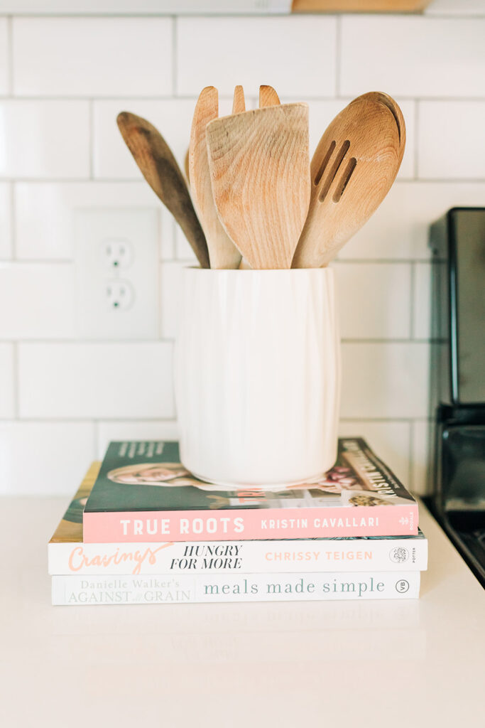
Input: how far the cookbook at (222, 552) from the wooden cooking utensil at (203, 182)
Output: Approximately 26 centimeters.
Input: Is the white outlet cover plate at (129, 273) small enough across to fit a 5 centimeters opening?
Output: No.
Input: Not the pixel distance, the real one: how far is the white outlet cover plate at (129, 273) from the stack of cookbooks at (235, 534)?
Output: It comes to 31 centimeters.
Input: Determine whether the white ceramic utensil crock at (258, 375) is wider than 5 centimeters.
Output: Yes.
